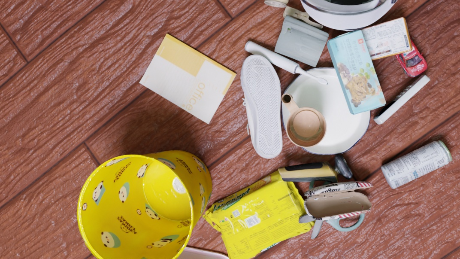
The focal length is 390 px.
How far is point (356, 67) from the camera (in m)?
0.842
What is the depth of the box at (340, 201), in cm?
87.3
